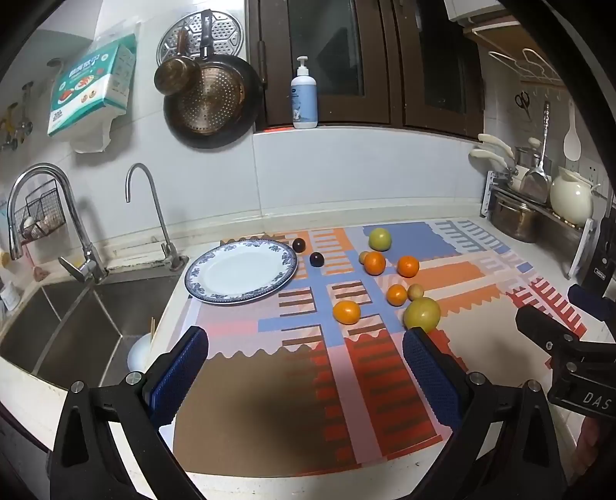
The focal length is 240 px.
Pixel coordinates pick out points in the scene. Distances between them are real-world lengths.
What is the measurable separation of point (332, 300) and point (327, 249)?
16.3cm

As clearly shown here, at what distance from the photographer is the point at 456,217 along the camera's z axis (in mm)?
628

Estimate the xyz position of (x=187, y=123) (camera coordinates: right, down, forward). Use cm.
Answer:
(-24.8, -29.1, 39.2)

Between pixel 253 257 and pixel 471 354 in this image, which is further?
pixel 253 257

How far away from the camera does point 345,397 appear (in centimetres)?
21.9

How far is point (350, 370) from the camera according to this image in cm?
24.8

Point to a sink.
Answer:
(77, 327)

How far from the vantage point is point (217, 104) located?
0.380 m

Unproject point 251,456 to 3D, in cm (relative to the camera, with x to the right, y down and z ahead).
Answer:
(-5.1, 18.6, 16.4)

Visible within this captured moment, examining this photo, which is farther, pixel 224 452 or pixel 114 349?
pixel 114 349

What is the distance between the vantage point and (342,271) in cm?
42.1

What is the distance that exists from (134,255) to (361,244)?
60.2cm

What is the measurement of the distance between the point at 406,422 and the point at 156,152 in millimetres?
674

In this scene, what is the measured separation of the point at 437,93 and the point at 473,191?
1.106 feet

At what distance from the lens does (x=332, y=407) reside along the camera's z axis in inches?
8.30

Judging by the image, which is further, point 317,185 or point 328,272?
point 317,185

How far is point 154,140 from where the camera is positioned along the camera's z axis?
1.389 feet

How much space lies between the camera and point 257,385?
9.33 inches
